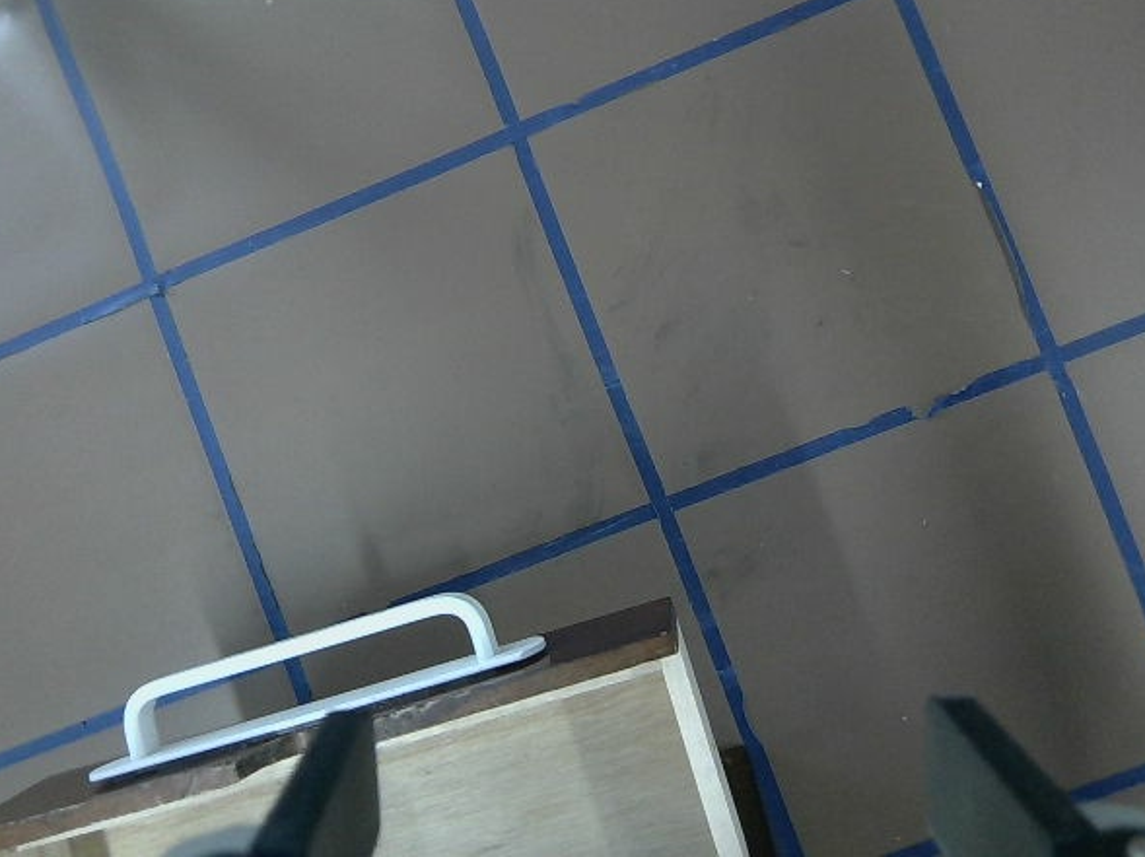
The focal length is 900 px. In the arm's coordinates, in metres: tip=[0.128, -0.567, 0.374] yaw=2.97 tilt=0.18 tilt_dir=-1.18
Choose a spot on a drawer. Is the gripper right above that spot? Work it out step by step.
Drawer: at (533, 753)
Spot straight below the gripper: (661, 523)
Error right in the picture ≈ -0.060 m
Error up in the picture ≈ -0.093 m
Picture right, in the arm's axes = (cos(yaw), sin(yaw)) = (cos(2.97), sin(2.97)) = (-0.985, 0.171)
Picture up, in the arm's axes = (-sin(yaw), cos(yaw)) = (-0.171, -0.985)
Move = error right × picture right + error up × picture up = -0.060 × (-0.985, 0.171) + (-0.093) × (-0.171, -0.985) = (0.075, 0.081) m
Goal = tip + move = (0.128, -0.567) + (0.075, 0.081) = (0.203, -0.486) m
Distance to move = √(0.075² + 0.081²) = 0.110 m
Lined up (within 0.02 m)? 0.110 ≥ 0.02, so no
